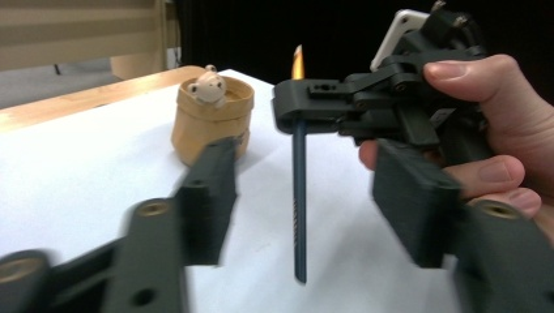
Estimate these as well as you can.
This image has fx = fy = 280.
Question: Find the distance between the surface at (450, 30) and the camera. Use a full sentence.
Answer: The photo places the surface at (450, 30) at a depth of 6.9 inches.

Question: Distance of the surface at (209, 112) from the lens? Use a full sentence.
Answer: The estimated depth of the surface at (209, 112) from the camera is 10.4 inches.

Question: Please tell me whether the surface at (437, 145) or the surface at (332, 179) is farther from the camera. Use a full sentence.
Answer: Of the surface at (437, 145) and the surface at (332, 179), the one farther from the camera is the surface at (332, 179).

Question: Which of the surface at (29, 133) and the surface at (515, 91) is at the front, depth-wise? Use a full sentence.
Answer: Of the two, the surface at (29, 133) and the surface at (515, 91), the one nearest the camera is the surface at (515, 91).

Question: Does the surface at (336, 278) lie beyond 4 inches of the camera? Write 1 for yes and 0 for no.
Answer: 1

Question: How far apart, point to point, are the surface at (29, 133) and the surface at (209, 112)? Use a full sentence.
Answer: As the crow flies, the surface at (29, 133) to the surface at (209, 112) is 8.3 inches.

